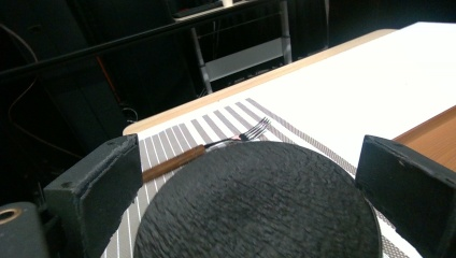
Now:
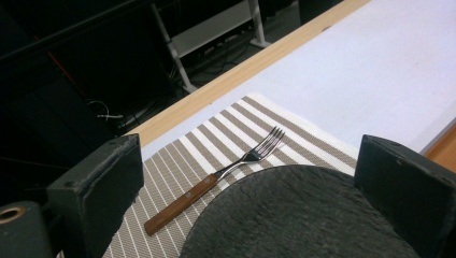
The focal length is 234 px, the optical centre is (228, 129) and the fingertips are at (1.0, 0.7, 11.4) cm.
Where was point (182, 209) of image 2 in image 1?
[171, 167]
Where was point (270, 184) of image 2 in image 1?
[244, 153]
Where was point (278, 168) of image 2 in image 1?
[254, 142]
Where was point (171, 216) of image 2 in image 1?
[160, 172]
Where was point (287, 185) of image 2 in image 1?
[259, 155]
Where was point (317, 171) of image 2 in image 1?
[288, 147]
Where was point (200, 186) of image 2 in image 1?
[190, 152]
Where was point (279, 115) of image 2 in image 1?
[270, 111]
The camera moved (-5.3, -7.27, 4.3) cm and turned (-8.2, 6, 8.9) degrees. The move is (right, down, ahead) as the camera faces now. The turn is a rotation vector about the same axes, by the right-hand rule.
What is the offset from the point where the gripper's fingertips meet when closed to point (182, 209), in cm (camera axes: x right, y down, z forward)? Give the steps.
In image 1: (171, 167)
Lens distortion: small
Without the rotation = (171, 167) rotated by (8.2, -6, -8.9) degrees = (150, 144)
Shift in y = 144 - 209 = -65 px
Pixels from centre = 144 - 129 = 15 px
Depth = (focal length * move down - pixels from centre * move ahead) / shift = (234 * (-7.27) - 15 * 4.3) / (-65) = (-1701.18 - 64.5) / (-65) = -1765.68 / (-65) = 27.2 cm
Right of the camera = (x - centre x) * depth / focal length = (182 - 228) * 27.2 / 234 = -5.3 cm
Down from the camera = (y - centre y) * depth / focal length = (209 - 129) * 27.2 / 234 = 9.3 cm
Offset = (right, down, depth) - fingertips = (-5.3, 9.3, 27.2) - (1.0, 0.7, 11.4) = (-6.3, 8.6, 15.8) cm
Between the fingers? no
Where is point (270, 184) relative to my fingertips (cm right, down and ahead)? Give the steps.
In image 1: (244, 153)
Lens distortion: small
Without the rotation = (244, 153) rotated by (8.2, -6, -8.9) degrees = (220, 119)
Shift in y = 119 - 184 = -65 px
Pixels from centre = 119 - 129 = -10 px
Depth = (focal length * move down - pixels from centre * move ahead) / shift = (234 * (-7.27) - (-10) * 4.3) / (-65) = (-1701.18 - (-43)) / (-65) = -1658.18 / (-65) = 25.5 cm
Right of the camera = (x - centre x) * depth / focal length = (270 - 228) * 25.5 / 234 = 4.6 cm
Down from the camera = (y - centre y) * depth / focal length = (184 - 129) * 25.5 / 234 = 6.0 cm
Offset = (right, down, depth) - fingertips = (4.6, 6.0, 25.5) - (1.0, 0.7, 11.4) = (3.6, 5.3, 14.1) cm
Between the fingers? no
